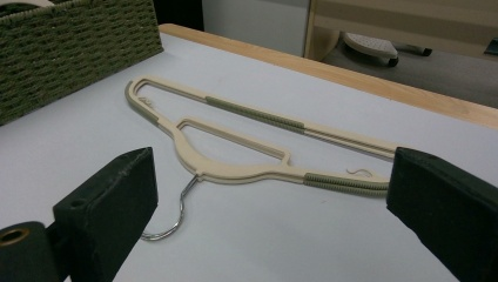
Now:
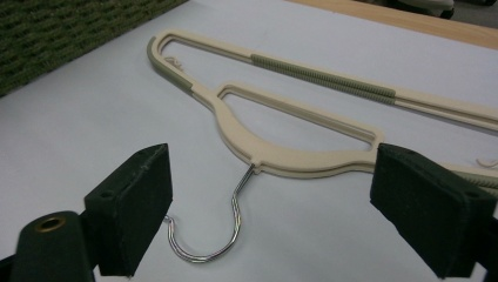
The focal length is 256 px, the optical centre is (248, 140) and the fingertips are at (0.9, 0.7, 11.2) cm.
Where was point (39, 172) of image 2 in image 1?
[32, 183]
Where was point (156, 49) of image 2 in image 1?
[132, 91]
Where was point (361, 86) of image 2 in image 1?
[282, 120]
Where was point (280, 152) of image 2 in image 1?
[217, 166]
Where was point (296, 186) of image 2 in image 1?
[226, 189]
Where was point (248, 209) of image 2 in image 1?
[191, 205]
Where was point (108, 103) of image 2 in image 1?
[90, 132]
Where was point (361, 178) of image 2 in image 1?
[273, 183]
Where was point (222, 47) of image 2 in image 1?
[184, 90]
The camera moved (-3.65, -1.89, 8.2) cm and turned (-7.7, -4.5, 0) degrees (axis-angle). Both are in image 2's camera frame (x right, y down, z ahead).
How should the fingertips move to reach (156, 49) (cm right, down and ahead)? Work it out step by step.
Same point in image 1: (132, 91)
Lens distortion: small
With the camera's turn undone = (132, 91) rotated by (7.7, 4.5, 0) degrees = (152, 56)
Shift in y = 56 − 49 = 7 px, too small to triangulate
Estimated depth ≈ 30.3 cm
Right of the camera = (x − centre x) × depth / focal length = (156 − 248) × 30.3 / 256 = -10.9 cm
Down from the camera = (y − centre y) × depth / focal length = (49 − 140) × 30.3 / 256 = -10.8 cm
From the fingertips = (right, down, depth) − fingertips = (-10.9, -10.8, 30.3) − (0.9, 0.7, 11.2) = (-11.8, -11.5, 19.1) cm
Would the fingertips close on that exact spot? no
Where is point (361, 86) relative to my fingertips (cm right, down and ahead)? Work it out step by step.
Same point in image 1: (282, 120)
Lens distortion: small
With the camera's turn undone = (282, 120) rotated by (7.7, 4.5, 0) degrees = (304, 84)
Shift in x = 304 − 361 = -57 px
Pixels from centre = 304 − 248 = 56 px
Depth = (focal length × move right − pixels from centre × move ahead) / shift = (256 × (-3.65) − 56 × 8.2) / (-57) = (-934.4 − 459.2) / (-57) = -1393.6 / (-57) = 24.4 cm
Right of the camera = (x − centre x) × depth / focal length = (361 − 248) × 24.4 / 256 = 10.8 cm
Down from the camera = (y − centre y) × depth / focal length = (86 − 140) × 24.4 / 256 = -5.1 cm
From the fingertips = (right, down, depth) − fingertips = (10.8, -5.1, 24.4) − (0.9, 0.7, 11.2) = (9.9, -5.8, 13.2) cm
Would the fingertips close on that exact spot? no
